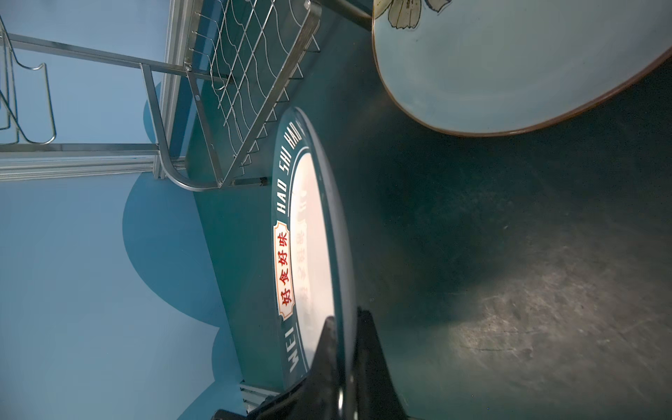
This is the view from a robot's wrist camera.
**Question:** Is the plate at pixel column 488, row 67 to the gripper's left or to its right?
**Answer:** right

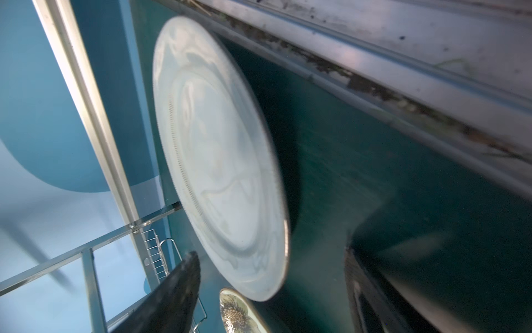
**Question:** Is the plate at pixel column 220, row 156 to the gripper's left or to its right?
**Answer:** left

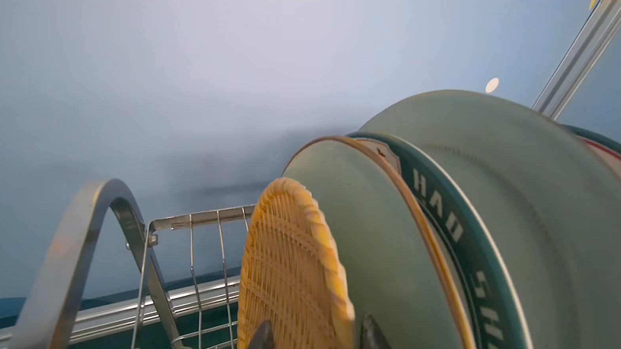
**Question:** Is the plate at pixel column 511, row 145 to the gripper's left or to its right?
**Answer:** right

